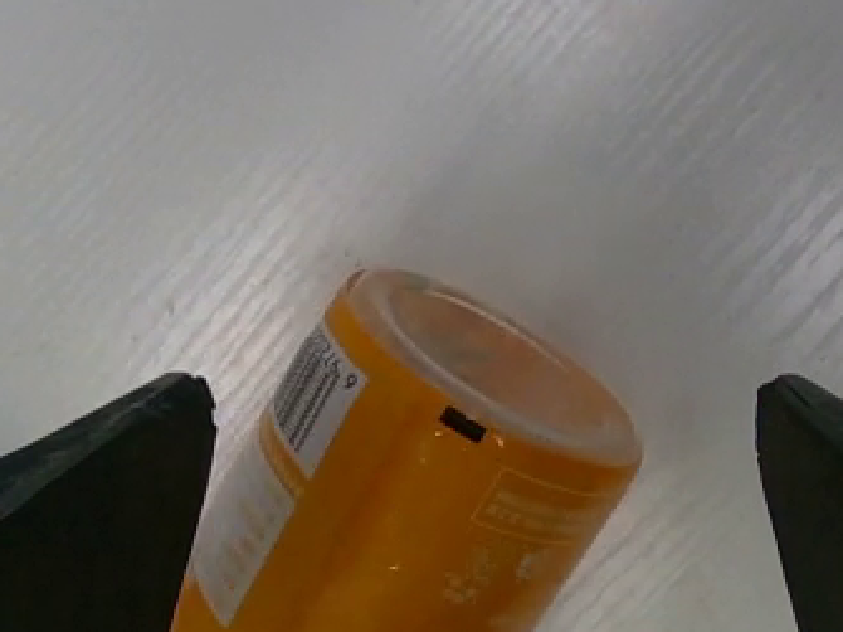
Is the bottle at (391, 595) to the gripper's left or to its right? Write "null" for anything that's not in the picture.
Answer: left
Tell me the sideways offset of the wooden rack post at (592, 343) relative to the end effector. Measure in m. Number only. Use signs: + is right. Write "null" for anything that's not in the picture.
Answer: null
